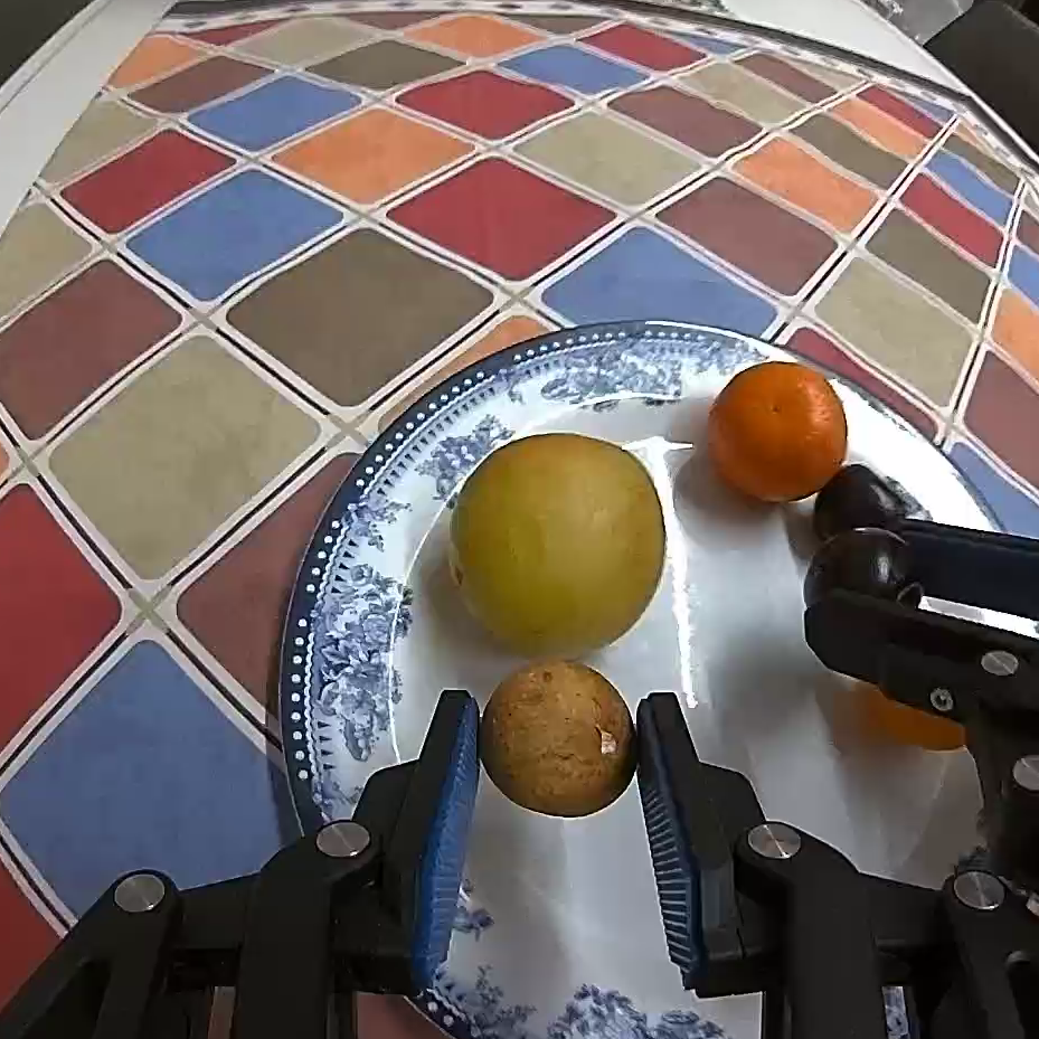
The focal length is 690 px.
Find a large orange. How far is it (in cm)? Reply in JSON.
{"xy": [778, 417], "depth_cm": 17.1}
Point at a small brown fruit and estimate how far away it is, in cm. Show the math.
Position in the image: (555, 745)
Edges: (557, 661), (557, 814)
Apparent size = 814 - 661 = 153 px
Physical size: about 2.6 cm
Distance from the camera = focal length * physical size / apparent size = 690 * 2.6 / 153 = 11.7 cm
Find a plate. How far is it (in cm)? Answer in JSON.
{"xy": [561, 982], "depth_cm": 12.2}
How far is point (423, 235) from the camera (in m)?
0.232
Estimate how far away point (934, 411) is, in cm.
23.3
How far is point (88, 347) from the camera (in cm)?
18.8
